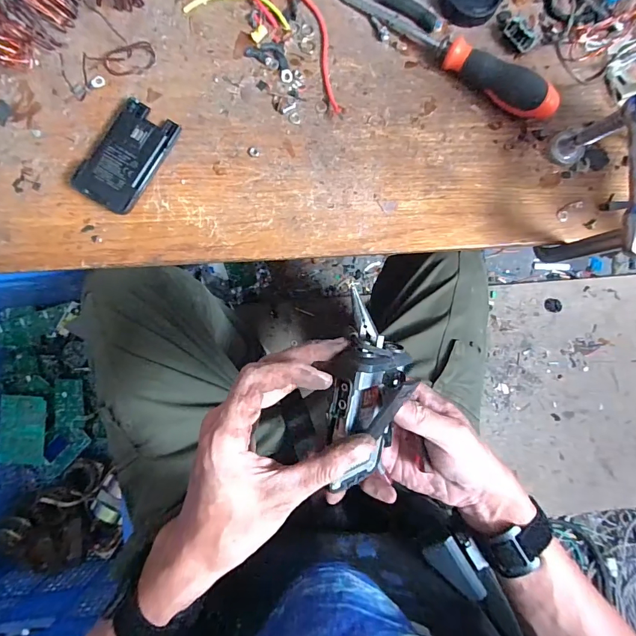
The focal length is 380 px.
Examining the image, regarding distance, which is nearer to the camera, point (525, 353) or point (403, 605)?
point (403, 605)

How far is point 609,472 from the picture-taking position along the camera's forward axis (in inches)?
40.25

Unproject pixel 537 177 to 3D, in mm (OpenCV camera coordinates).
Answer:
(198, -128, 339)

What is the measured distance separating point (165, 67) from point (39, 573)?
1.00 metres

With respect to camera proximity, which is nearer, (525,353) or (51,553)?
(51,553)

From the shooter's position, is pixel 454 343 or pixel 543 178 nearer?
pixel 543 178

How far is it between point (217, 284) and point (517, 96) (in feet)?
2.73

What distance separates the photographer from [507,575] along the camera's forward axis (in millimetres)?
317

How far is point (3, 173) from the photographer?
32.0cm

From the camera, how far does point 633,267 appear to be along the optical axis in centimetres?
113.9

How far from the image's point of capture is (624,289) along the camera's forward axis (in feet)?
3.53

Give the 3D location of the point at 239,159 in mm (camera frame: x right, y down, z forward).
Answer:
(-68, -139, 328)

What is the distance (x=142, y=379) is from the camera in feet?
1.52

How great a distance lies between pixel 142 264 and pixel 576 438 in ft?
3.79

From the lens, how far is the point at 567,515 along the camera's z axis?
1.03m

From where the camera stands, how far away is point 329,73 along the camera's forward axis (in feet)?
1.08

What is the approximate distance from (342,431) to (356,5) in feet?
1.19

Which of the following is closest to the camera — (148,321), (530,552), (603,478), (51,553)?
(530,552)

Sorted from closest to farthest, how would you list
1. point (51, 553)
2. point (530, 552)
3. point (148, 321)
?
point (530, 552), point (148, 321), point (51, 553)

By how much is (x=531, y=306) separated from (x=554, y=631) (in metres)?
0.90

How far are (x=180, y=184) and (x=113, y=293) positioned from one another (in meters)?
0.20

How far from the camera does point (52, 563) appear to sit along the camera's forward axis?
0.83 metres

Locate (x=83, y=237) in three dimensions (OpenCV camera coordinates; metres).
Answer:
(-0.198, -0.069, 0.323)
